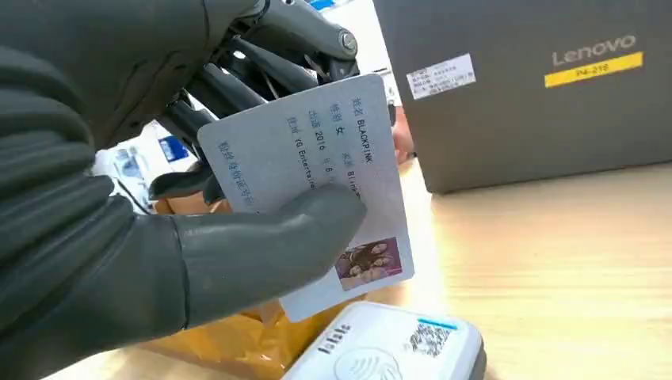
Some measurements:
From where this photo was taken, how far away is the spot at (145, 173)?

96.4 centimetres

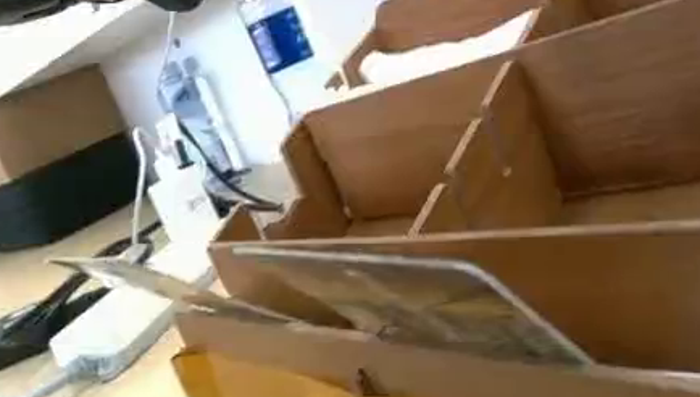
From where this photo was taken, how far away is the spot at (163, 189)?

51.1 centimetres

